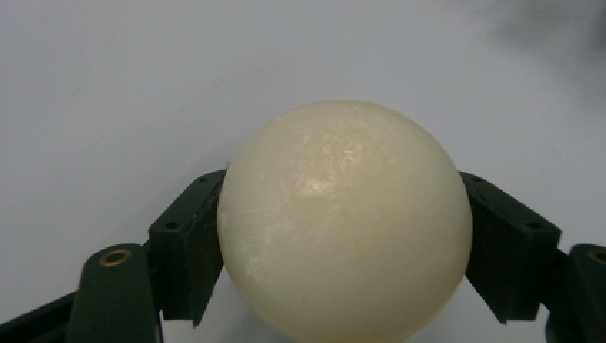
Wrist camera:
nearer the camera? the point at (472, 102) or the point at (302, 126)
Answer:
The point at (302, 126).
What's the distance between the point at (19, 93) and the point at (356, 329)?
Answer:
0.211 metres.
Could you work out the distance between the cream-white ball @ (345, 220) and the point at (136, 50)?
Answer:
0.178 metres.
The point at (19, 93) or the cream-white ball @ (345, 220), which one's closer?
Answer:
The cream-white ball @ (345, 220).
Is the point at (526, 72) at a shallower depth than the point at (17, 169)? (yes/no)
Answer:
No.
